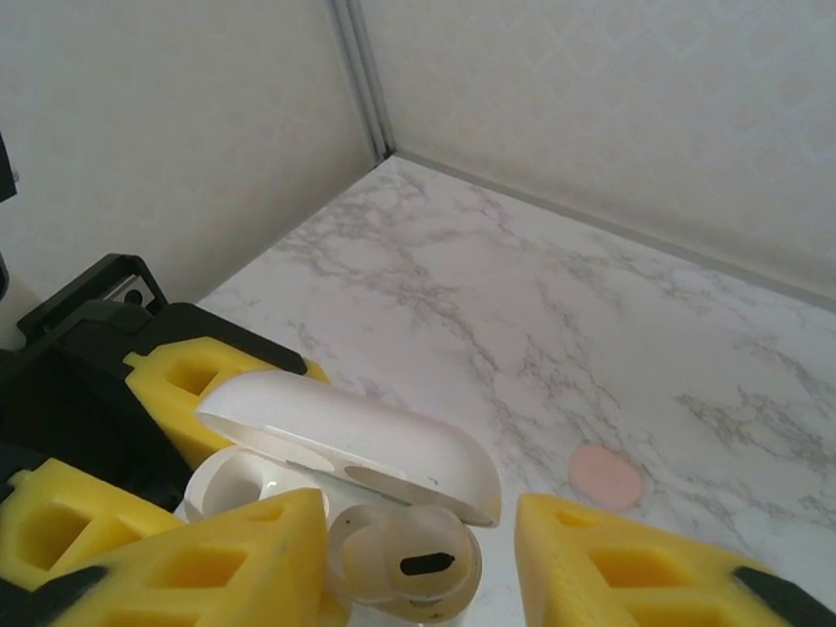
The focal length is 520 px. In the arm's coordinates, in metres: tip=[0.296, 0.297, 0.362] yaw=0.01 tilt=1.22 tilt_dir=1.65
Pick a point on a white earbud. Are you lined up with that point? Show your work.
White earbud: at (400, 564)
Going straight down, the gripper lands at: (420, 513)
Gap right in the picture ≈ -0.003 m
Gap up in the picture ≈ -0.010 m
Picture right, in the arm's axes = (cos(yaw), sin(yaw)) = (cos(0.01), sin(0.01)) = (1.000, 0.010)
Picture up, in the arm's axes = (-sin(yaw), cos(yaw)) = (-0.010, 1.000)
Move = gap right × picture right + gap up × picture up = -0.003 × (1.000, 0.010) + (-0.010) × (-0.010, 1.000) = (-0.003, -0.010) m
New position = tip + move = (0.296, 0.297) + (-0.003, -0.010) = (0.293, 0.287) m
Distance to move = √((-0.003)² + (-0.010)²) = 0.010 m
Lined up (within 0.02 m)? 0.010 < 0.02, so yes
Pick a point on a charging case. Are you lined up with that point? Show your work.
Charging case: at (350, 443)
Going straight down, the gripper lands at: (420, 513)
Gap right in the picture ≈ -0.010 m
Gap up in the picture ≈ 0.007 m
Picture right, in the arm's axes = (cos(yaw), sin(yaw)) = (cos(0.01), sin(0.01)) = (1.000, 0.010)
Picture up, in the arm's axes = (-sin(yaw), cos(yaw)) = (-0.010, 1.000)
Move = gap right × picture right + gap up × picture up = -0.010 × (1.000, 0.010) + 0.007 × (-0.010, 1.000) = (-0.010, 0.007) m
New position = tip + move = (0.296, 0.297) + (-0.010, 0.007) = (0.286, 0.304) m
Distance to move = √((-0.010)² + 0.007²) = 0.012 m
Lined up (within 0.02 m)? 0.012 < 0.02, so yes
